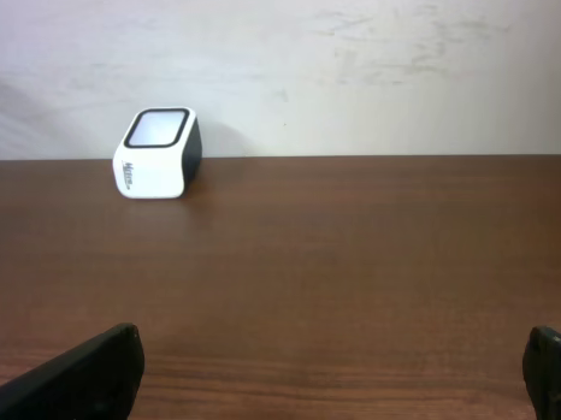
Does the scanner come before or after the image centre in a right-to-left scan?
Options: before | after
Answer: after
Could the gripper sweep through the whole right half of the photo and hit the scanner?
Options: no | yes
Answer: no
